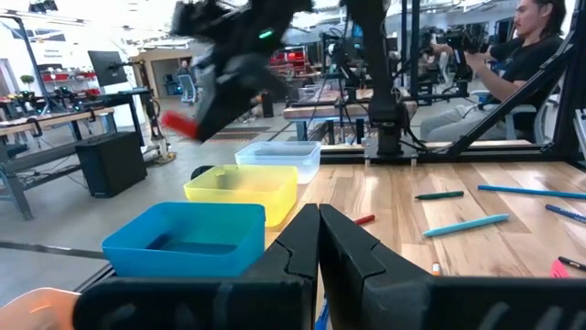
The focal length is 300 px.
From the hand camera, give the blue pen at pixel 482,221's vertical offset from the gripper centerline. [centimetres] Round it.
down by 17
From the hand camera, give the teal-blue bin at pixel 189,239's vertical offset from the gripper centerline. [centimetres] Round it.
down by 21
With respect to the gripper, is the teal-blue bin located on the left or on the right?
left
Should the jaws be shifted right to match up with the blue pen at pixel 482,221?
Yes.
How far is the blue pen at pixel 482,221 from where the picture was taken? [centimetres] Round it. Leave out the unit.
44
